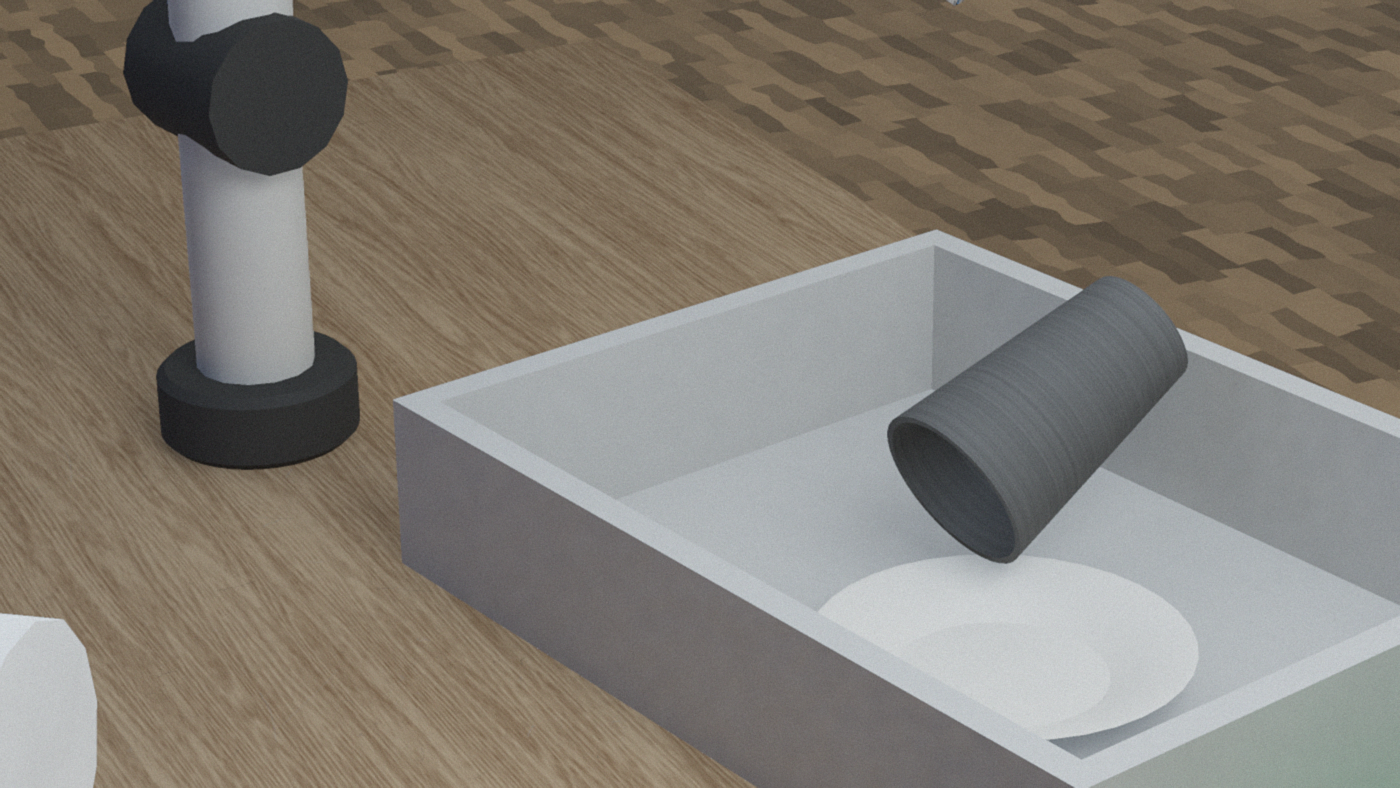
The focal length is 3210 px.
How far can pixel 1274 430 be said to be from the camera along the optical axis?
1327 millimetres

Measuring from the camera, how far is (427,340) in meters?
1.57

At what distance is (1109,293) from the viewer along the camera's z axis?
4.253ft

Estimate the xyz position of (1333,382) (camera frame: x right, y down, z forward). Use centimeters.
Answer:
(68.2, -1.2, 346.3)

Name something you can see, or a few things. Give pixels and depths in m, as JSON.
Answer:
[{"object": "cup", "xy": [1037, 417], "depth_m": 1.260}]

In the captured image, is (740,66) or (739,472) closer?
(739,472)

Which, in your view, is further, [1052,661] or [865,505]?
[865,505]

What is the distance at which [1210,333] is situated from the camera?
3.59 metres

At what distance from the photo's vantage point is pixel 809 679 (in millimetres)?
1134

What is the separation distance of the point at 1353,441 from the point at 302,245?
18.39 inches

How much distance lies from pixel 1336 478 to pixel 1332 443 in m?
0.01

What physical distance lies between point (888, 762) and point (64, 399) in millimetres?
552

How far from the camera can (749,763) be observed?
1.18 meters

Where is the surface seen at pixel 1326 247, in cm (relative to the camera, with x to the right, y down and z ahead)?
(74.5, -17.4, 382.5)

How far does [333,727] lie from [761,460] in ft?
0.93

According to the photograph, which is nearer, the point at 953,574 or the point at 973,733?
the point at 973,733

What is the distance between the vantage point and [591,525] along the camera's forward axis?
4.009 ft

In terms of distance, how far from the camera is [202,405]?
142.2cm
